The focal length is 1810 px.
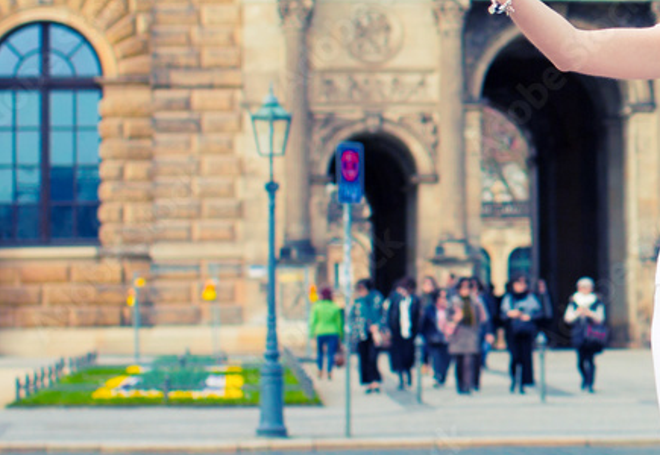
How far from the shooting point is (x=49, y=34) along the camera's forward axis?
37.9 meters

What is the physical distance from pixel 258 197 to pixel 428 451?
20116 millimetres

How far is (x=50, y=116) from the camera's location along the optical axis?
38.0 meters

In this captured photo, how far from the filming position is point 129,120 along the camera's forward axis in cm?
3762

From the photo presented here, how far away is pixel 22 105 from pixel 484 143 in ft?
134

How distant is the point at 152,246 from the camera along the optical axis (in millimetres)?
36425

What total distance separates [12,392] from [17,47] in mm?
13933

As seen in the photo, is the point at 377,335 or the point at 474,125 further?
the point at 474,125

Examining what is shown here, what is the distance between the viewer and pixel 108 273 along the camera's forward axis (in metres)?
37.3

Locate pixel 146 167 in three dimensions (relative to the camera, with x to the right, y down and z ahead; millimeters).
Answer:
(-3741, -1214, 37600)

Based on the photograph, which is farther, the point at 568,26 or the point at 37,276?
the point at 37,276

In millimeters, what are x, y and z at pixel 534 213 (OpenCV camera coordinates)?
(5114, -367, 45229)

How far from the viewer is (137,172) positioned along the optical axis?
123 ft

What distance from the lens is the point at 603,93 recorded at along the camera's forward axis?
127 feet

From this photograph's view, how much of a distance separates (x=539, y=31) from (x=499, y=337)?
1416 inches

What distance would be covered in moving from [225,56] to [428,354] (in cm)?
1033

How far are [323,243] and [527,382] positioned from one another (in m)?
12.1

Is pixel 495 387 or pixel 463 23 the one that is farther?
pixel 463 23

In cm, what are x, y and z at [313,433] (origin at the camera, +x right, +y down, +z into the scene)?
(-17, 206, 1820)

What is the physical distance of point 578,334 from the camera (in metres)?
24.0

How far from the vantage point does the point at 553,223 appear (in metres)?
42.7

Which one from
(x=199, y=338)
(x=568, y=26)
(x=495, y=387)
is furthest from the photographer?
(x=199, y=338)

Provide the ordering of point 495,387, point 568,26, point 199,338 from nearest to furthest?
point 568,26 < point 495,387 < point 199,338
